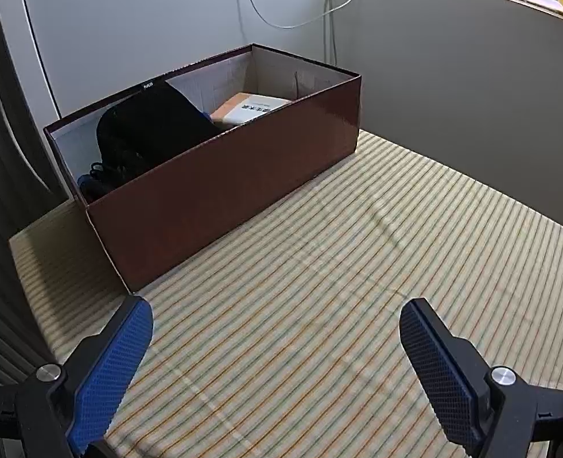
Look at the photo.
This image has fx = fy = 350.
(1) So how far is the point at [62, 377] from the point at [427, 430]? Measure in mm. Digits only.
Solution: 206
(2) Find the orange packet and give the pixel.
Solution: [247, 107]
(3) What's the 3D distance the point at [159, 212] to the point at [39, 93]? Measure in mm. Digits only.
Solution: 305
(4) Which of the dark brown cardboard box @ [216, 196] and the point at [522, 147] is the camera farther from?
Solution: point at [522, 147]
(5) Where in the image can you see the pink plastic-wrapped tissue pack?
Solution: no pink plastic-wrapped tissue pack in view
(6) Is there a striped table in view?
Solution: yes
